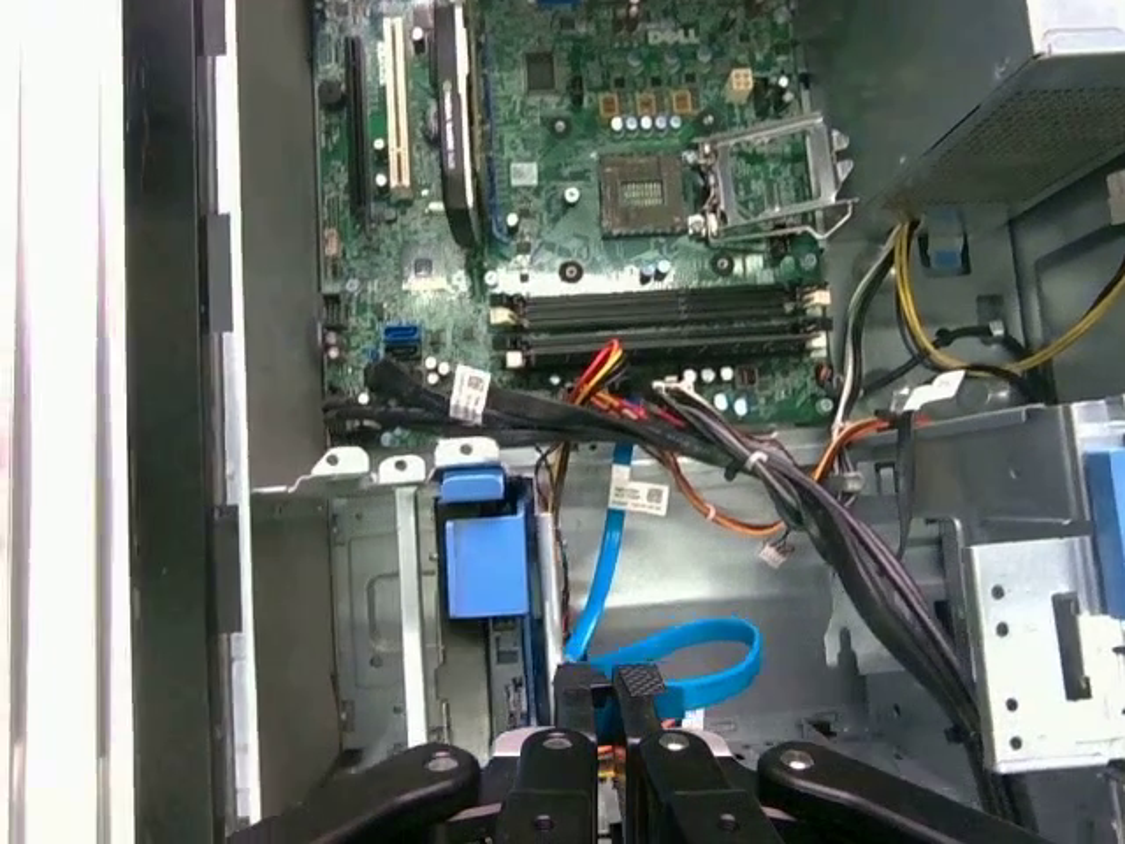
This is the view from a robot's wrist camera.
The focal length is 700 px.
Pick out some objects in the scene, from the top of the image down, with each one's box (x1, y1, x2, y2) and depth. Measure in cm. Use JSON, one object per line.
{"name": "green motherboard", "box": [315, 0, 833, 426], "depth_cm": 34.4}
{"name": "blue plastic latch", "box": [919, 207, 970, 276], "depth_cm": 35.8}
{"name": "yellow cable", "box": [895, 223, 1125, 373], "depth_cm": 32.3}
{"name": "black cable bundle", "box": [327, 360, 729, 466], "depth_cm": 28.1}
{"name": "black cable bundle", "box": [693, 410, 1016, 819], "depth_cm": 23.3}
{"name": "blue flat cable", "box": [564, 443, 633, 661], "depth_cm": 26.6}
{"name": "blue plastic latch", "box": [1085, 448, 1125, 619], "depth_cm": 18.5}
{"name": "blue plastic latch", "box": [439, 468, 531, 619], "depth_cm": 18.8}
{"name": "metal drive bracket", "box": [967, 538, 1125, 774], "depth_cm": 18.7}
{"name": "blue flat cable", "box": [591, 617, 763, 719], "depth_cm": 16.2}

